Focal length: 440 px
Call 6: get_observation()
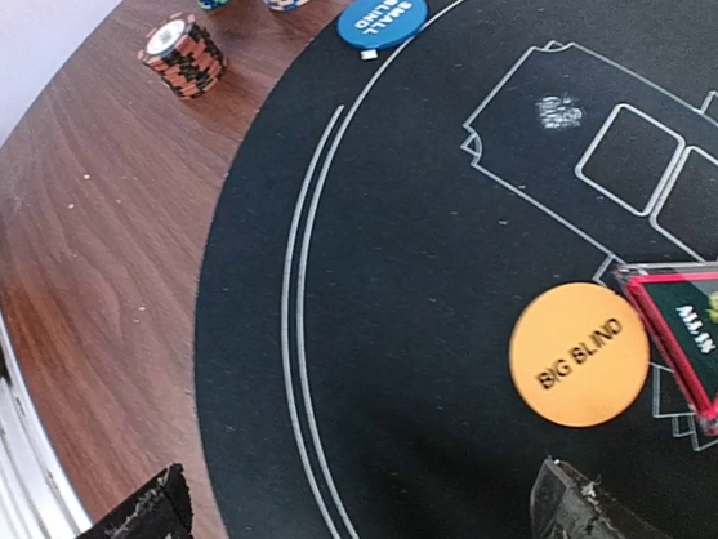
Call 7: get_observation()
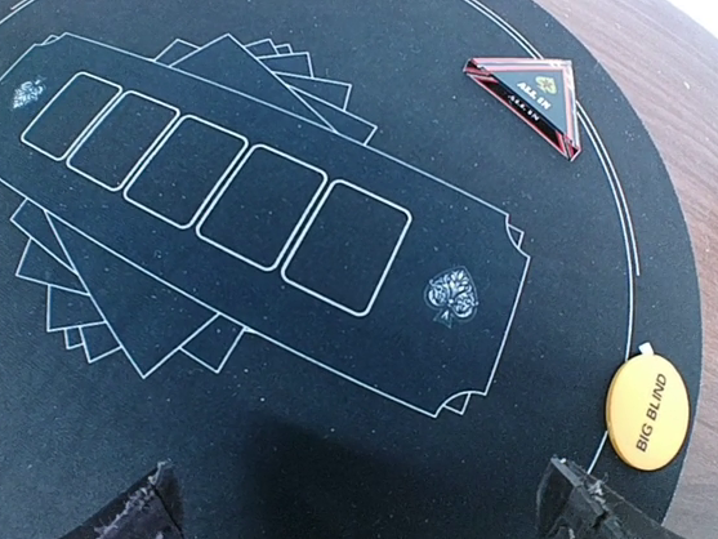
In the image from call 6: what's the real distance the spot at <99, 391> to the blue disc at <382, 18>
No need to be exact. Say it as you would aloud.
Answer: Ten inches.
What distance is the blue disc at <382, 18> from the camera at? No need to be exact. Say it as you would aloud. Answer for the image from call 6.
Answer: Eight inches.
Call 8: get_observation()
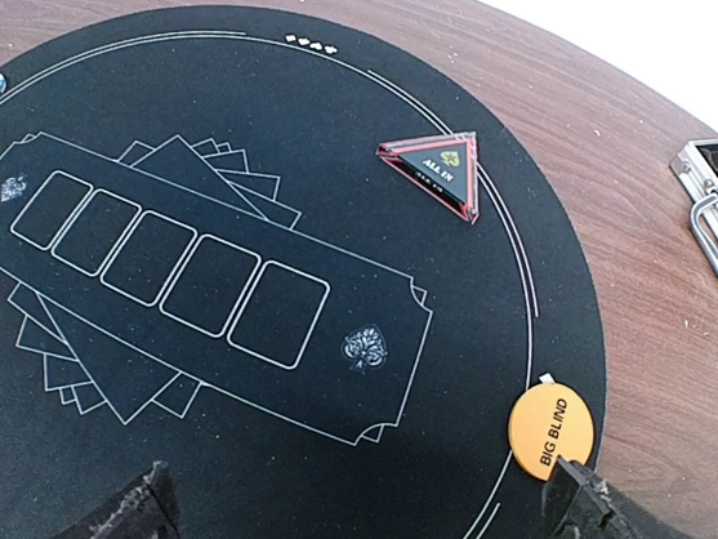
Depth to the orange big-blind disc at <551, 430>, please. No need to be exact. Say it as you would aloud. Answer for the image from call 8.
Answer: Seven inches.
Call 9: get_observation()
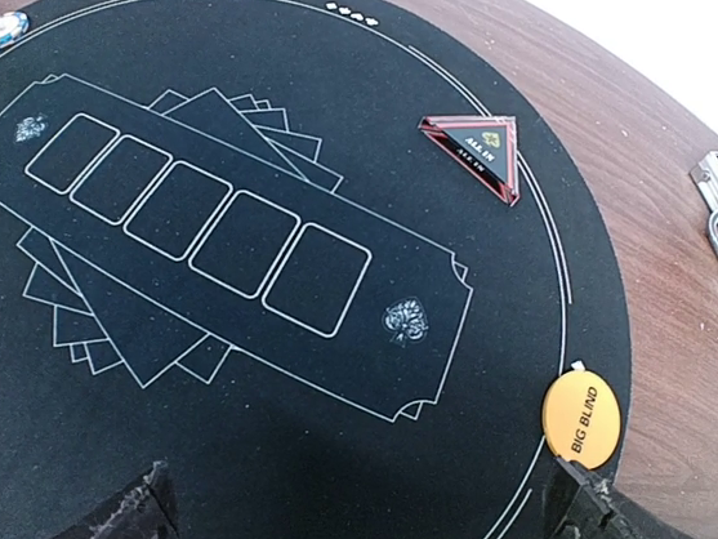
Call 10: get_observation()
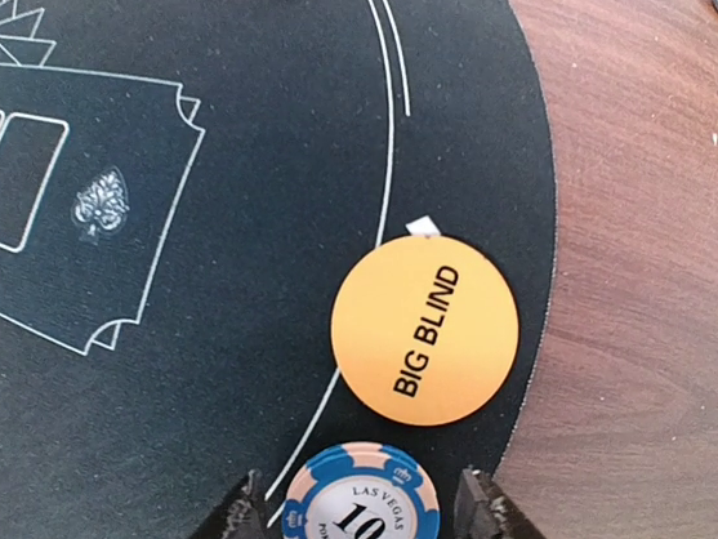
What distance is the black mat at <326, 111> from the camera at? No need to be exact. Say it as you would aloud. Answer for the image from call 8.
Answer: Ten inches.
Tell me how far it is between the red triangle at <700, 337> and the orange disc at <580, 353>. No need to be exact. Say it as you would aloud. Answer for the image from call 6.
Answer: Two inches.
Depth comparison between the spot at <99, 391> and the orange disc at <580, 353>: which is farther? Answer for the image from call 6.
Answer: The spot at <99, 391>.
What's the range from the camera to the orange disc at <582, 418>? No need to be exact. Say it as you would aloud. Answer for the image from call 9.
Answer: Seven inches.
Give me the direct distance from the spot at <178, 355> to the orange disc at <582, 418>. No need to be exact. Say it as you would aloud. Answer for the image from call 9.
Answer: Seven inches.
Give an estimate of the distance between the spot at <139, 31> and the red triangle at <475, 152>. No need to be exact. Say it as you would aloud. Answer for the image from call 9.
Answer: Nine inches.
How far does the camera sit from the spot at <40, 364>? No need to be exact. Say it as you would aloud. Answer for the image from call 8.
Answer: Six inches.
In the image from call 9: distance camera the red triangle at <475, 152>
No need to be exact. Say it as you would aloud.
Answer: Nine inches.
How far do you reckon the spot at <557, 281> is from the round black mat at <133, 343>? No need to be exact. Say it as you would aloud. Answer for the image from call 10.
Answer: Five inches.
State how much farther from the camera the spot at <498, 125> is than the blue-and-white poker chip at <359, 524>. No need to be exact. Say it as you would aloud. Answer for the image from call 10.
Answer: One inch.
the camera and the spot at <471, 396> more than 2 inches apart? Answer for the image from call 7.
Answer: Yes.
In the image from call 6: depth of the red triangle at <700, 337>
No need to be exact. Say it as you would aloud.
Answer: Five inches.
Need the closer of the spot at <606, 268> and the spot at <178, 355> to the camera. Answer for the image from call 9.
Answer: The spot at <178, 355>.
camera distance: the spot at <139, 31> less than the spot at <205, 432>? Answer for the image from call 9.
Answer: No.
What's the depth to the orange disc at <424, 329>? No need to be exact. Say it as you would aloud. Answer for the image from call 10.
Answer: Four inches.
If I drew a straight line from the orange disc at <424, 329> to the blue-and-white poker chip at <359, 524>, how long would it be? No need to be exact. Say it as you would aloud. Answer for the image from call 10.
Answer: Two inches.
